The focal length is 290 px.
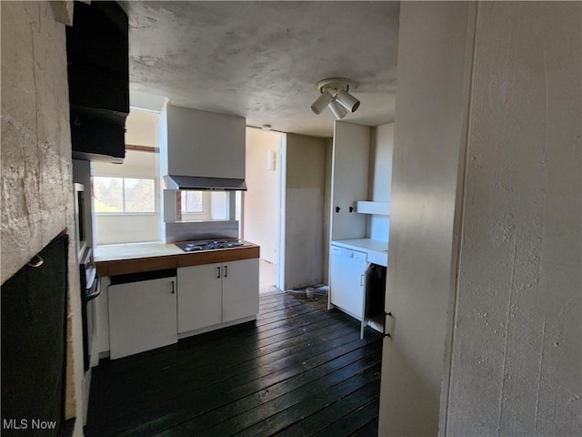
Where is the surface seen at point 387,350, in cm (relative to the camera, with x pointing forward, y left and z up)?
(133, -45, -61)

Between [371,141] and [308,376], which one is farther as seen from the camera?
[371,141]

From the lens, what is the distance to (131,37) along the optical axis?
1.63 metres

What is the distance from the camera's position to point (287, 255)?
169 inches

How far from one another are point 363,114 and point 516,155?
9.37 ft

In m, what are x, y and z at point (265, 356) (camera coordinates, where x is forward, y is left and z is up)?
(2.56, 0.23, -1.24)

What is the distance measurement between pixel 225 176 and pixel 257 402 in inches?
88.9

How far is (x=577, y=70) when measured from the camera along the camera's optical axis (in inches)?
16.4

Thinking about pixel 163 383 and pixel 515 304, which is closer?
pixel 515 304

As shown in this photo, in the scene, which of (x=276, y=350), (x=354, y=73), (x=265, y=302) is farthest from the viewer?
(x=265, y=302)

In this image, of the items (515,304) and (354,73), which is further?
(354,73)

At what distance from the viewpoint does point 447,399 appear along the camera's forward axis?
0.61 meters

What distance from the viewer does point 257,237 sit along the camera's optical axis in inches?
245

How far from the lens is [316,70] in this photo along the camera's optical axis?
2016 mm

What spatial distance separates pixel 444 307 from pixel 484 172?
64 cm

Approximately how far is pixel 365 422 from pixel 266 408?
2.14 feet

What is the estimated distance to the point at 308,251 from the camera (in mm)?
4473

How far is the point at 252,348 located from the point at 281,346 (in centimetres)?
28

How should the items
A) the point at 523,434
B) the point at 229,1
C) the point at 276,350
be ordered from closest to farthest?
the point at 523,434 → the point at 229,1 → the point at 276,350

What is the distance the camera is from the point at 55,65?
3.16 feet

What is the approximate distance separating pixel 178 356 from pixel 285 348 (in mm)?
966

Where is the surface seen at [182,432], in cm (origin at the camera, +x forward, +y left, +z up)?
(173, 66, -130)

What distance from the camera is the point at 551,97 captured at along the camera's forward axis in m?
0.44
